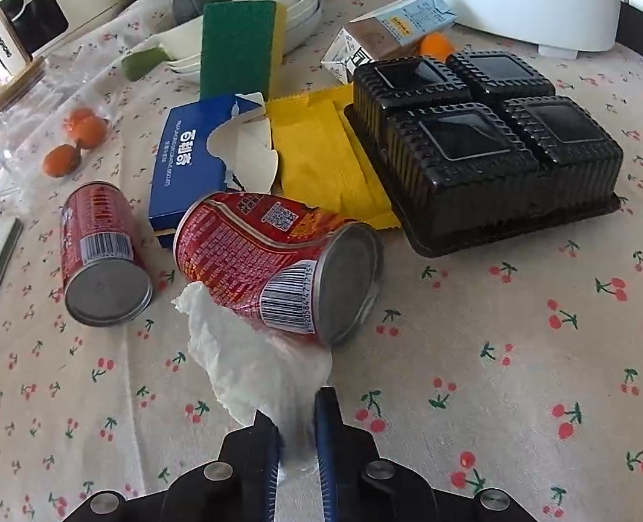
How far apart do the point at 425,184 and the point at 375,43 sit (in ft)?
0.486

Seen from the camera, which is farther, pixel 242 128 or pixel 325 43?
pixel 325 43

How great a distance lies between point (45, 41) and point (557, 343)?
62.5 cm

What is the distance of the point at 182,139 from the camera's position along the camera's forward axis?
21.8cm

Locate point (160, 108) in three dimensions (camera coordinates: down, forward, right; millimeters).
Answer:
(-161, 334, -161)

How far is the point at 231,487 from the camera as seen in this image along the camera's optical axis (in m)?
0.069

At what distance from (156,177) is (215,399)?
13.9 centimetres

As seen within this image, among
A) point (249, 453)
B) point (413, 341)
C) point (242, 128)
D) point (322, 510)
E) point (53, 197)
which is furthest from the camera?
point (53, 197)

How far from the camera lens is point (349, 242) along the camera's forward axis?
145mm

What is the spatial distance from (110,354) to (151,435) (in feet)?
0.195

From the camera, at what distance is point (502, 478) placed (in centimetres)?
11.1

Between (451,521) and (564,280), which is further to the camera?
(564,280)

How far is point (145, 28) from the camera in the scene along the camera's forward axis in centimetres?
36.8

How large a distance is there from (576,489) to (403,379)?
86 mm

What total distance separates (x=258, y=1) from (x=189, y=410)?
275 mm

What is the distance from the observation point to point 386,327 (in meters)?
0.159

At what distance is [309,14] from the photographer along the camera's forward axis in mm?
298

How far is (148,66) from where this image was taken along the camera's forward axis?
30.9cm

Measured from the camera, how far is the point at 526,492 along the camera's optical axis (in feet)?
0.341

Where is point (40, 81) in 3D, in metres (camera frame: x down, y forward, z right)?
(-0.198, 0.268, -0.281)

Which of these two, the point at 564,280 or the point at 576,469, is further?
the point at 564,280

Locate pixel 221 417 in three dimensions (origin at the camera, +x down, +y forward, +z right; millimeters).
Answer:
(70, 151, -44)

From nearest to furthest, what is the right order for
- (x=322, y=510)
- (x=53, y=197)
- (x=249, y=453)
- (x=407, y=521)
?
(x=407, y=521)
(x=249, y=453)
(x=322, y=510)
(x=53, y=197)
